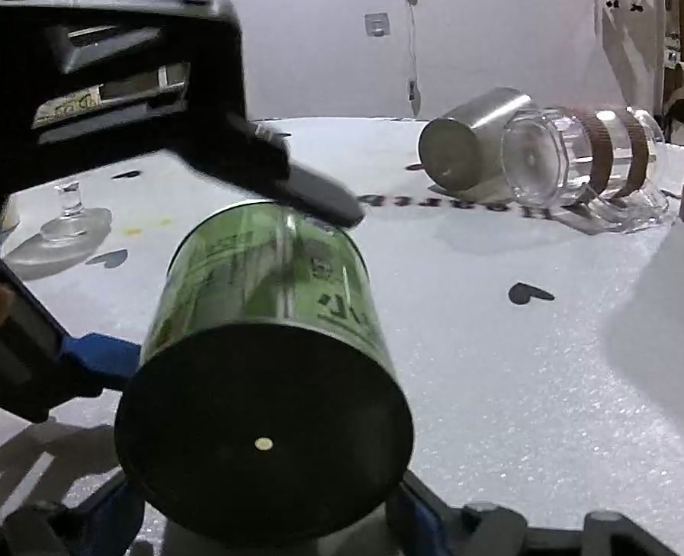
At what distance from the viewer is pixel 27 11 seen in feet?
0.319

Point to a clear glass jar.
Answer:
(586, 167)

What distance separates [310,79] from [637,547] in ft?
4.289

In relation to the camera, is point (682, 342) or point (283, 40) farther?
point (283, 40)

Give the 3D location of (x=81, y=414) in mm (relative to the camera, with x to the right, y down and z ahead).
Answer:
(-98, 51, 195)

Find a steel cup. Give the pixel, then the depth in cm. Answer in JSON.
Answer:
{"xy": [471, 152], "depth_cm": 39.7}

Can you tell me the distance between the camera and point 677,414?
18.5cm

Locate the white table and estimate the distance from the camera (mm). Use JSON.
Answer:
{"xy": [601, 422], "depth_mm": 184}

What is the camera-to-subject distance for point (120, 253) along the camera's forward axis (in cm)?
33.9

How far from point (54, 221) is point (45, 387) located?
268 mm

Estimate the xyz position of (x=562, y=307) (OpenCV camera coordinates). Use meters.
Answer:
(0.107, 0.012, 0.260)

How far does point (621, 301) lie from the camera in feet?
0.870

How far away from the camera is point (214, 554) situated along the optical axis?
141 millimetres

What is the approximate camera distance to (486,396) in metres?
0.202

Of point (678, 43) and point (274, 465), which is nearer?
point (274, 465)

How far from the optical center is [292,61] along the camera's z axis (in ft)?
4.149

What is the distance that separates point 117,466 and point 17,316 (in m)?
0.062

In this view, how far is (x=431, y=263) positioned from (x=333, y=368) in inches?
8.47

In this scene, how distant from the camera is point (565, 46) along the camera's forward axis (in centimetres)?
110.4

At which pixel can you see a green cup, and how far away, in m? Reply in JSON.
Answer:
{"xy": [265, 361], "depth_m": 0.098}

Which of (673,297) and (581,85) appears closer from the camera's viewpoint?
(673,297)
